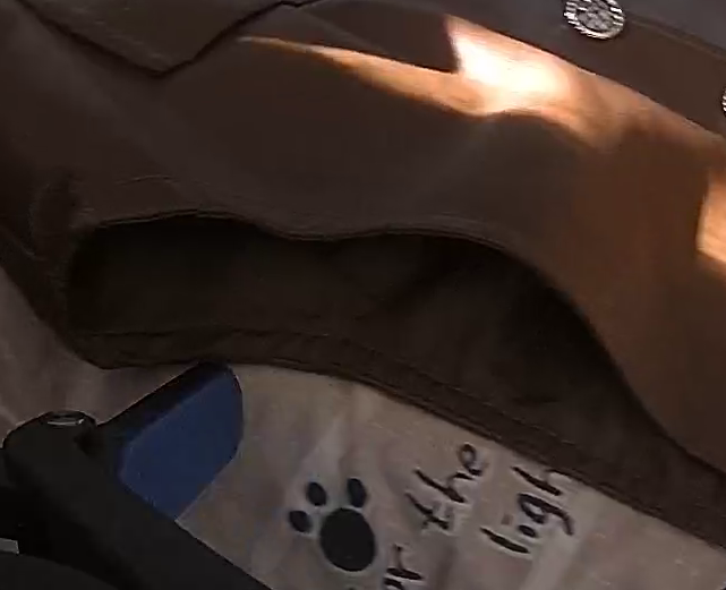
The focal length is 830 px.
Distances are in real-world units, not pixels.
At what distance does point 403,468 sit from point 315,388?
0.072 feet

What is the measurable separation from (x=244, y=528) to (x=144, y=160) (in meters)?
0.073

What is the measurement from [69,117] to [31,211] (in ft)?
0.073

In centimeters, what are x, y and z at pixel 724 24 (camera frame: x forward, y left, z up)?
(32.7, -15.4, 11.4)

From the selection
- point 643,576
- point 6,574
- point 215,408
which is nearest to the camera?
point 6,574

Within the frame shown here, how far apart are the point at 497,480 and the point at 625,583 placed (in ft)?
0.103

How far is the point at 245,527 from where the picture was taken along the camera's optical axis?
16.3 centimetres

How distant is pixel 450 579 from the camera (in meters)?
0.152

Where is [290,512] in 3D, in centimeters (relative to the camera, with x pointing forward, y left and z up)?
(16.1, 1.5, -4.2)

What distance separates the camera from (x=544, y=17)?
27.6cm

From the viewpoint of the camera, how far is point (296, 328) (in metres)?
0.162

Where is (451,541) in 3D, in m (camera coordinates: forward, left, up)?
(0.153, -0.015, -0.046)

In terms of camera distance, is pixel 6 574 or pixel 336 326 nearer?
pixel 6 574

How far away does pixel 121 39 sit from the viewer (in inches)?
7.31

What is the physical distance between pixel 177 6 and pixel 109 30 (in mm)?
20

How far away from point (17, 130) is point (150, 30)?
0.152 feet

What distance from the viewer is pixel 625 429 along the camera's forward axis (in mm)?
157

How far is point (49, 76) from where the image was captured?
6.74 inches

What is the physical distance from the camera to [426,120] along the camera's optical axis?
0.592 feet

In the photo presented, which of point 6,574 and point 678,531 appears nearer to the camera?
point 6,574

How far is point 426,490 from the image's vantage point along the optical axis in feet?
0.511

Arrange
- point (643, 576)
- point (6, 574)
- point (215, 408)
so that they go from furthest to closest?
point (643, 576)
point (215, 408)
point (6, 574)
